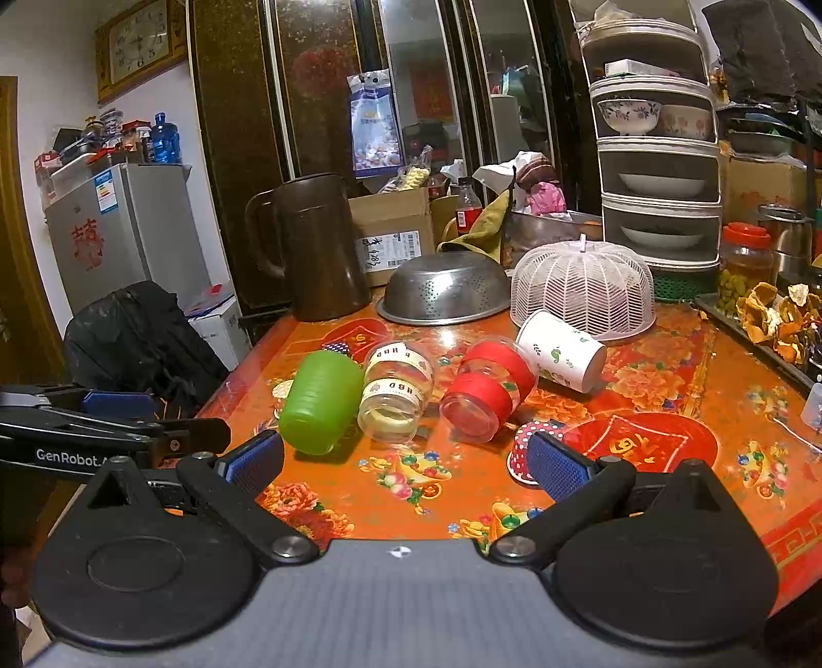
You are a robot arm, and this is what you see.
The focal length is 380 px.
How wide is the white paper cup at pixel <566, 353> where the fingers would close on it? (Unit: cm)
Looks like 5.6 centimeters.

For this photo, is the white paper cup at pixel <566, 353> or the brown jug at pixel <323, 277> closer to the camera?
Closer: the white paper cup

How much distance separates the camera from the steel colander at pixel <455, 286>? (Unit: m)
I'd say 0.590 meters.

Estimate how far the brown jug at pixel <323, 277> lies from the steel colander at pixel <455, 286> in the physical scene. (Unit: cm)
Best guess: 23.3 centimeters.

